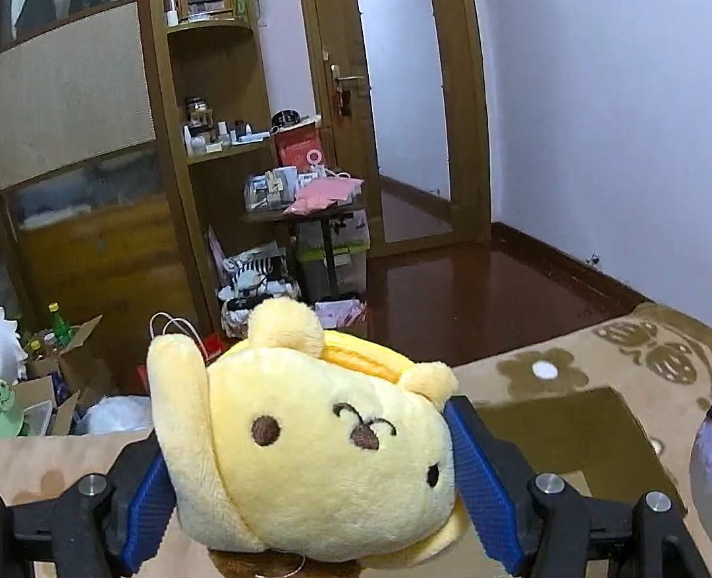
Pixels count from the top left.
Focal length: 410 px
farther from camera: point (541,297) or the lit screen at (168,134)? No lit screen in view
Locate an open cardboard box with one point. (577,446)
